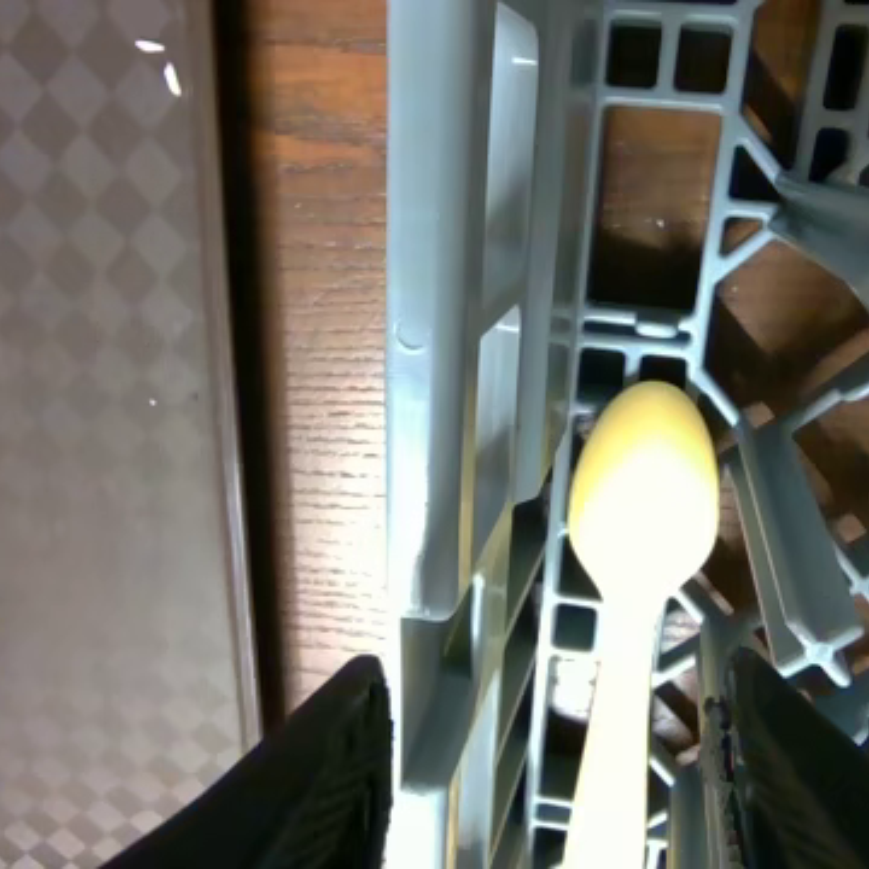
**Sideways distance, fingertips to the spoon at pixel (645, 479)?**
23 millimeters to the right

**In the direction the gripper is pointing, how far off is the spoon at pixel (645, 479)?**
78 millimeters

